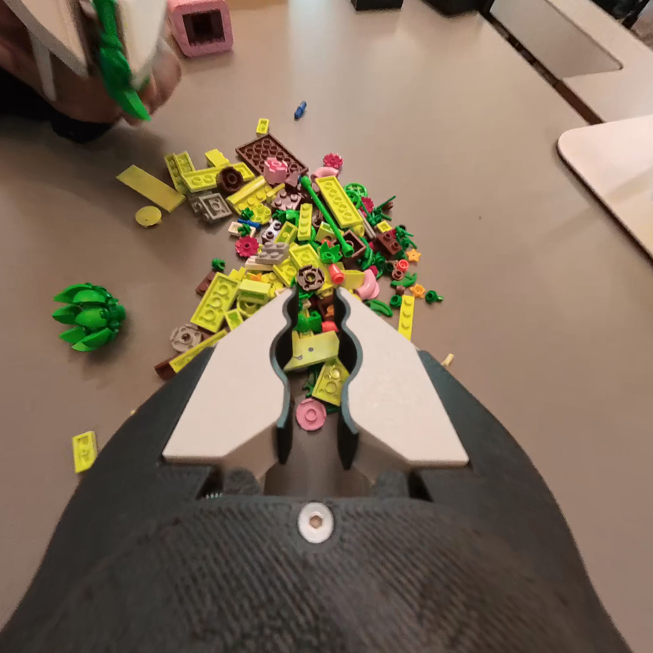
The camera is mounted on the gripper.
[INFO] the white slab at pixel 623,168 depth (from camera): 258 mm
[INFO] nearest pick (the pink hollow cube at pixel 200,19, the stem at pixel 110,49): the stem
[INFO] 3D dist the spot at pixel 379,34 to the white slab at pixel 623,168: 265 mm
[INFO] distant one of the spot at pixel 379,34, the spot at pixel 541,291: the spot at pixel 379,34
